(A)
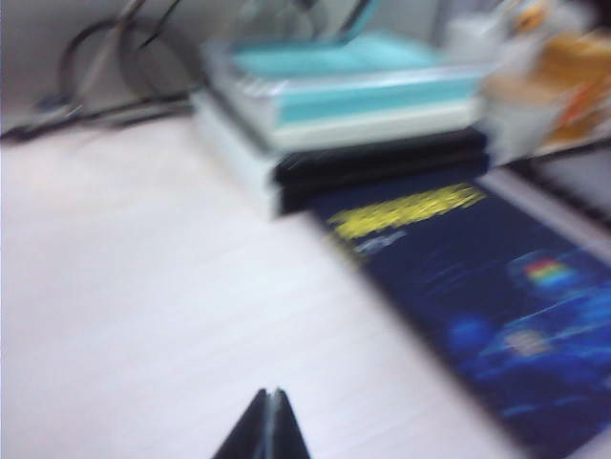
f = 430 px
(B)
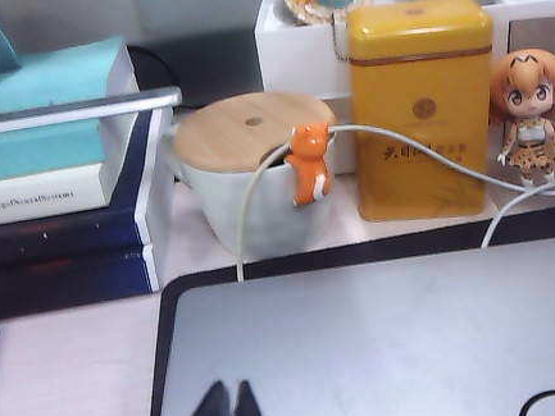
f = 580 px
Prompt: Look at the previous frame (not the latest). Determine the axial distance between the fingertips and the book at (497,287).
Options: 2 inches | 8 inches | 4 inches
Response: 8 inches

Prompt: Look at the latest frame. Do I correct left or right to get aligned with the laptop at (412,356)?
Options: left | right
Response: right

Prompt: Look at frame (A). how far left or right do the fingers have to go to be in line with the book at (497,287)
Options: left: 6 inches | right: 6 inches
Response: right: 6 inches

